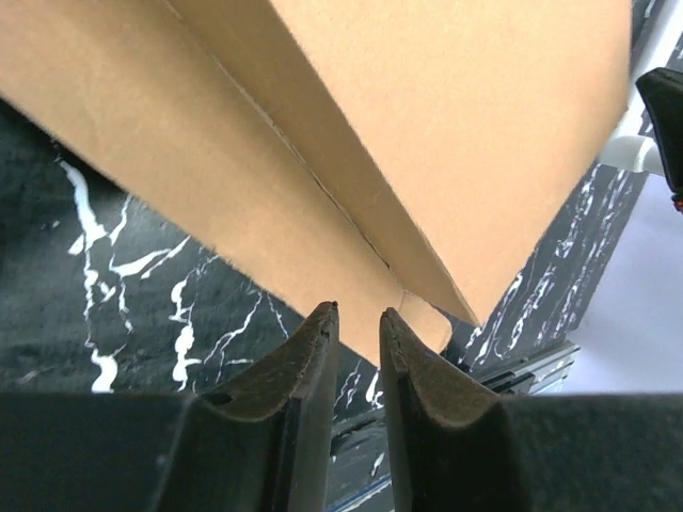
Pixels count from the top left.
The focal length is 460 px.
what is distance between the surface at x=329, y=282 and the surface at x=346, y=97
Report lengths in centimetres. 12.5 cm
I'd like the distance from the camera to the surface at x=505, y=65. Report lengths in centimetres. 18.3 cm
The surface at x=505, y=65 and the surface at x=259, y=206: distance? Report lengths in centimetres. 11.6 cm
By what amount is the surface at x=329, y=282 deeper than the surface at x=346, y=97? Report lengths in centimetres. 10.8 cm
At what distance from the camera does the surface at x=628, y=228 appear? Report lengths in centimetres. 70.2 cm
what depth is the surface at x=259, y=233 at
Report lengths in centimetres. 20.2 cm
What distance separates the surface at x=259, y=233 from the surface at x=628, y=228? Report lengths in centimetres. 69.9 cm
